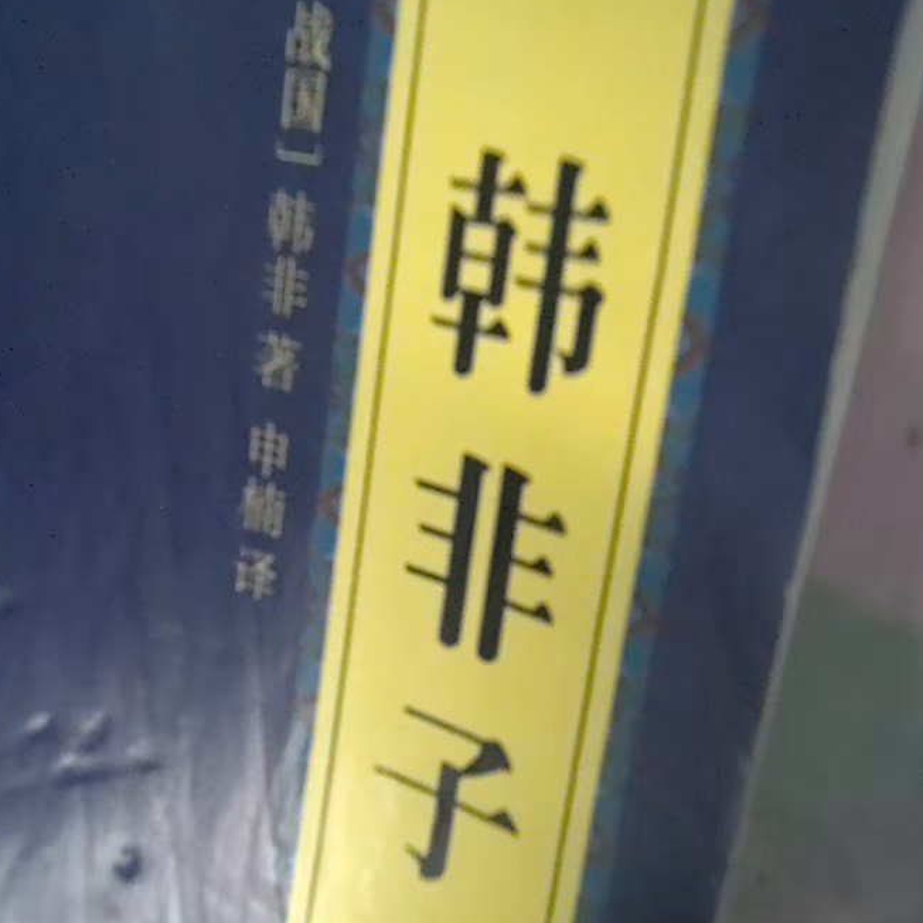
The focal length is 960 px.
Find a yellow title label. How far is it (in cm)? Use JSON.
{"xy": [562, 6], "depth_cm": 7.5}
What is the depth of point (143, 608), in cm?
9.3
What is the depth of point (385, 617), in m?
0.085
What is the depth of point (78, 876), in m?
0.099
